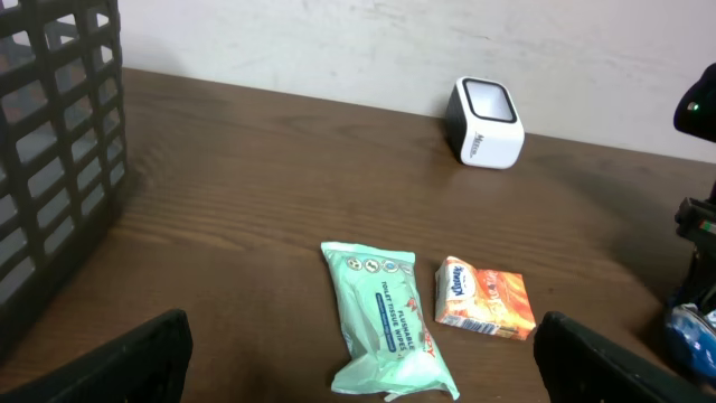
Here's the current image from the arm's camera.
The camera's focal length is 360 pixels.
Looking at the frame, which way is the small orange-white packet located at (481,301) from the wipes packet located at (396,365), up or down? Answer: up
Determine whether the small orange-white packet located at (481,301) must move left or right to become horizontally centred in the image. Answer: left
